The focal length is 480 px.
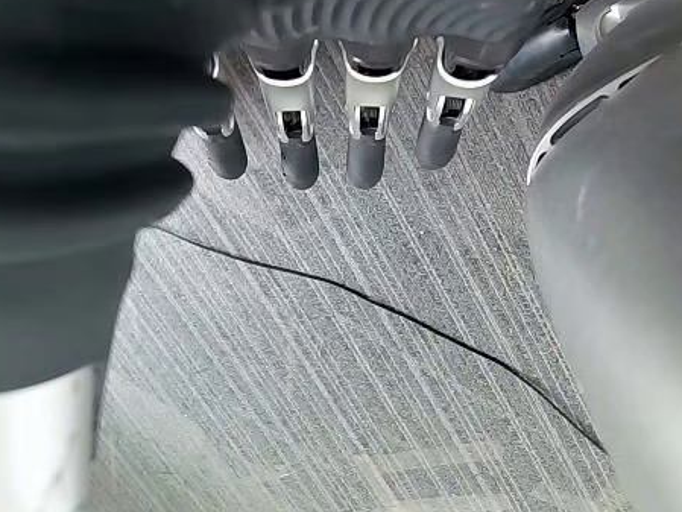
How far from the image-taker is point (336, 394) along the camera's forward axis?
2.817 feet

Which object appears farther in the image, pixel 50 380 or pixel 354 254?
pixel 354 254

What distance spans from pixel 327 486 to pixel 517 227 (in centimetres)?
67.6

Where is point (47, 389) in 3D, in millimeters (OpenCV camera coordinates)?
(-37, 17, 60)

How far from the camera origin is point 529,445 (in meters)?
0.779

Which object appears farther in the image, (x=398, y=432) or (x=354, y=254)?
(x=398, y=432)

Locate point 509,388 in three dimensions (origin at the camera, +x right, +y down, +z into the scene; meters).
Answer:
(0.251, 0.199, 0.739)

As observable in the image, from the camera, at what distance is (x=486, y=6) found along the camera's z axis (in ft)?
0.298

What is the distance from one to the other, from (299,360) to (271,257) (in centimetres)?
20.5

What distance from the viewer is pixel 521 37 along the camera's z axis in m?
0.109

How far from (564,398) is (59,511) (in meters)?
0.760

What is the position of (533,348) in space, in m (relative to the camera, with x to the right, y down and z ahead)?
(0.271, 0.132, 0.698)

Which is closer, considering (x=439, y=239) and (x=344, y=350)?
(x=439, y=239)

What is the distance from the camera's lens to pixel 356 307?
2.471 ft

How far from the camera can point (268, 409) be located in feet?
3.086

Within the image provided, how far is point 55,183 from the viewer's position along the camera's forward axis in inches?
2.01

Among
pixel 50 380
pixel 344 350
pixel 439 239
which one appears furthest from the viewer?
pixel 344 350

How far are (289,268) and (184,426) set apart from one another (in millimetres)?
536

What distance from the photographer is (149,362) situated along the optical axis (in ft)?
3.248

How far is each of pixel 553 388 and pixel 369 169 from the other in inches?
24.65

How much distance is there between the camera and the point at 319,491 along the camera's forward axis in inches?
39.87

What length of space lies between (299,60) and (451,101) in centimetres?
5.2

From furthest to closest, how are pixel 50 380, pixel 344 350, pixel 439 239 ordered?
pixel 344 350 > pixel 439 239 > pixel 50 380
